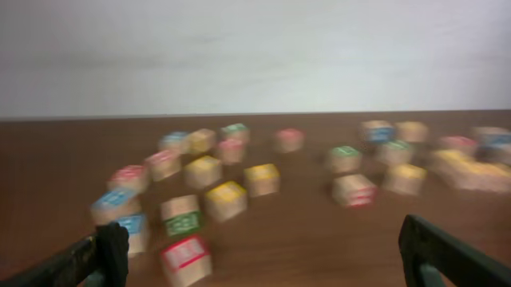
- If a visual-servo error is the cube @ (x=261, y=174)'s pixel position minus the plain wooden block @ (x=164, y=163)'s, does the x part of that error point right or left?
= right
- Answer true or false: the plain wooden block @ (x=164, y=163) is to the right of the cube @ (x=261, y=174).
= false
